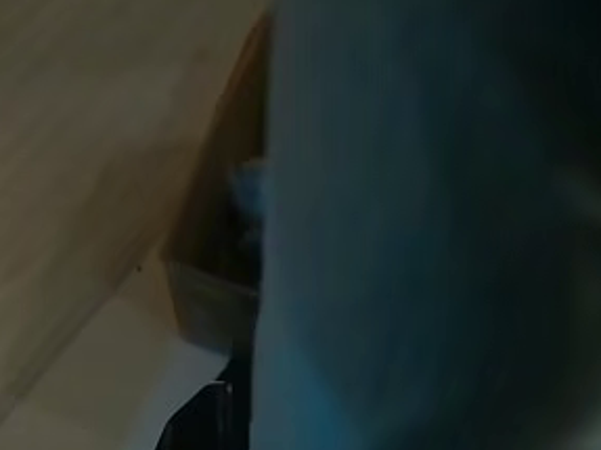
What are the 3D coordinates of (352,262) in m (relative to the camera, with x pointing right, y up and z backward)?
(0.003, -0.002, -0.048)

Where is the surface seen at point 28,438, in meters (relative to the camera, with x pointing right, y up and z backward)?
(-0.265, -0.207, -0.793)

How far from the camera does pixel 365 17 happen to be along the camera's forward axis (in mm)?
45

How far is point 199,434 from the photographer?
85mm

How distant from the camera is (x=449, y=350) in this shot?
1.88 inches

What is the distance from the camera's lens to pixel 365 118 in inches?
1.82

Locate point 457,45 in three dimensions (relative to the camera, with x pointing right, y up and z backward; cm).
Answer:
(0.8, 0.9, -4.4)

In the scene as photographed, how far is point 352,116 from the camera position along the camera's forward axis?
4.7 cm

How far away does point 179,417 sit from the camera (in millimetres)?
88

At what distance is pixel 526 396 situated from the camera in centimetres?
4.9

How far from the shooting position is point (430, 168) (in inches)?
1.80

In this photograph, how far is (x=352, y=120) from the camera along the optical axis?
4.7 centimetres
